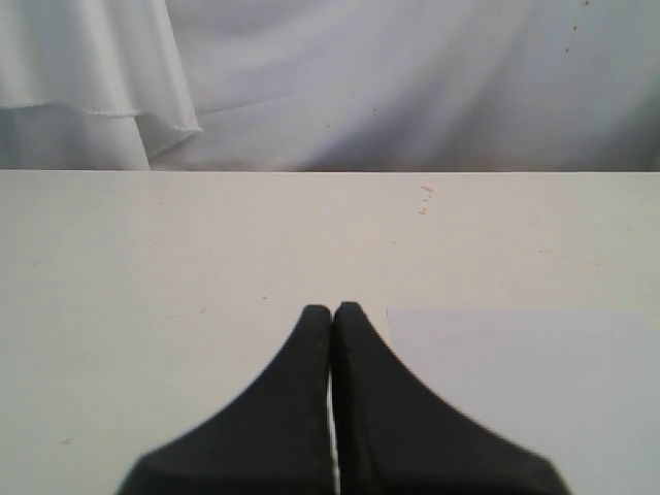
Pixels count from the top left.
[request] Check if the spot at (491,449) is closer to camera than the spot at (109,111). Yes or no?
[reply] yes
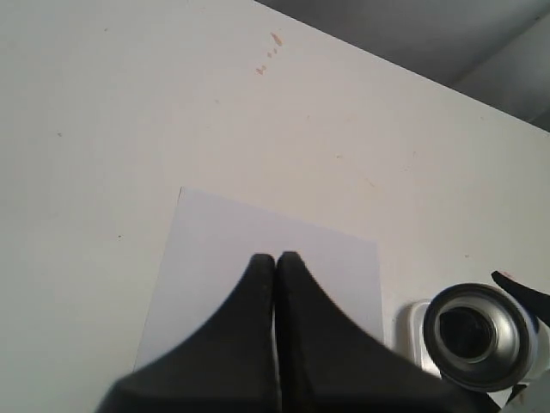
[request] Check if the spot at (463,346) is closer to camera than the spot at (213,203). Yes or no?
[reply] yes
